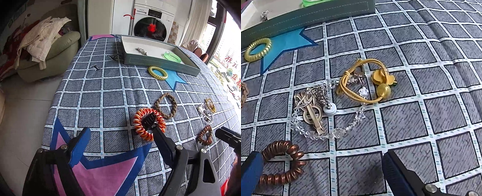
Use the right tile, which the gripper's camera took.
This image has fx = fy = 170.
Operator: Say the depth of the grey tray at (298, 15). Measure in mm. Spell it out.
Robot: Two hundred twenty-eight millimetres
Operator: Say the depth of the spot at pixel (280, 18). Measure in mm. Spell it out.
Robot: Two hundred twenty-three millimetres
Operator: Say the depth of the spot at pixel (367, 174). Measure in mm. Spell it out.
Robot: One hundred twenty-three millimetres
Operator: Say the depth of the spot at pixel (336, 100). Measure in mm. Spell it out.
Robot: One hundred sixty-three millimetres
